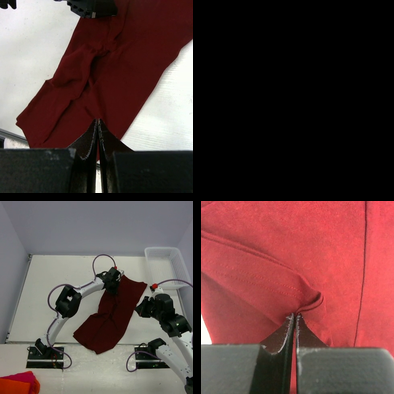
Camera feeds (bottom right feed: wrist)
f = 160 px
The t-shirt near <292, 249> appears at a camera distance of 13.3 cm.
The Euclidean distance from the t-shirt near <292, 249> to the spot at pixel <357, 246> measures 6.0 cm.
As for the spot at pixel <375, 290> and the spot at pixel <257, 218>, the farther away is the spot at pixel <375, 290>.
